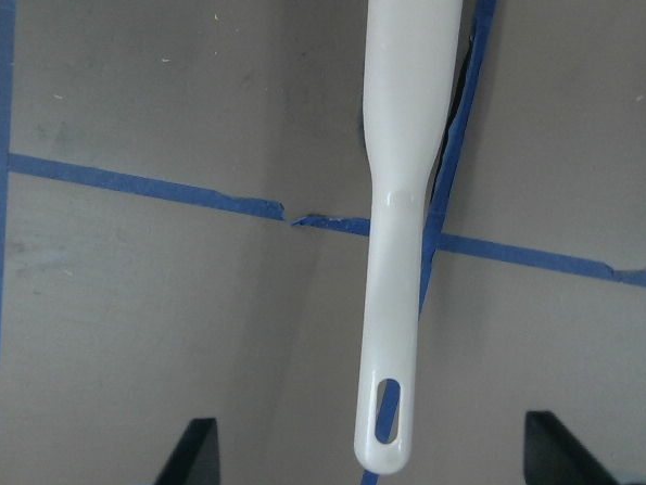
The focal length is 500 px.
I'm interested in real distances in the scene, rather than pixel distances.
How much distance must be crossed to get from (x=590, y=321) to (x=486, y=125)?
0.133 m

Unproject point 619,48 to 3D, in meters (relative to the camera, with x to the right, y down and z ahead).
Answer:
(0.153, -0.101, 0.258)

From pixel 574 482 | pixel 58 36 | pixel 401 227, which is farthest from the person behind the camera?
pixel 58 36

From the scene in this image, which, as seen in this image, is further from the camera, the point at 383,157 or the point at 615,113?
the point at 615,113

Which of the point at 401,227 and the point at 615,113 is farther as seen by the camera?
the point at 615,113

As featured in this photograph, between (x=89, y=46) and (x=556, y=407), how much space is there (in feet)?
1.102

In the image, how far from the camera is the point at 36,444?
313 mm

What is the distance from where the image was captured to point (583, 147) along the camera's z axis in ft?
0.887

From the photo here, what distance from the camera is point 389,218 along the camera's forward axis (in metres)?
0.217

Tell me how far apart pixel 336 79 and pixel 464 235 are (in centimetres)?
11.0

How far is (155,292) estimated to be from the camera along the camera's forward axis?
0.290 meters

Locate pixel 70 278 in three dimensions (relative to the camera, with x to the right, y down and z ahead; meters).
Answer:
(-0.143, 0.020, 0.287)

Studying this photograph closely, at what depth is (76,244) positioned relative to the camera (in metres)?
0.283

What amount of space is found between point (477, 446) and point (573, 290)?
0.115 metres

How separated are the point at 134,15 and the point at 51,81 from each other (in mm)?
55

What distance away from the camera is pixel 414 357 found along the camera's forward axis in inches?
8.26

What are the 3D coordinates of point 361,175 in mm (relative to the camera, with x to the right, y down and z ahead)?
(21, -37, 274)

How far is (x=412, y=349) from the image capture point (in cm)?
20.9

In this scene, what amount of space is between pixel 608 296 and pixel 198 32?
0.271 meters

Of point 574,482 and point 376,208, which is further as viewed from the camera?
point 376,208

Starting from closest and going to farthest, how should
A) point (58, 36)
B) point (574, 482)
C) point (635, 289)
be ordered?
point (574, 482) < point (58, 36) < point (635, 289)

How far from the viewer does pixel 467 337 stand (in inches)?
11.70

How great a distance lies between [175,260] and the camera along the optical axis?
28.5 cm
